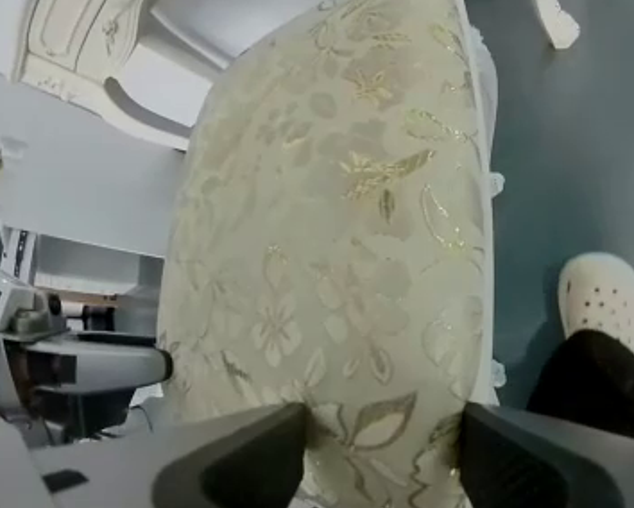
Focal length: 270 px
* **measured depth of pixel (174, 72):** 87 cm
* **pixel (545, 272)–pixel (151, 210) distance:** 148 cm
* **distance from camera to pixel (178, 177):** 139 cm
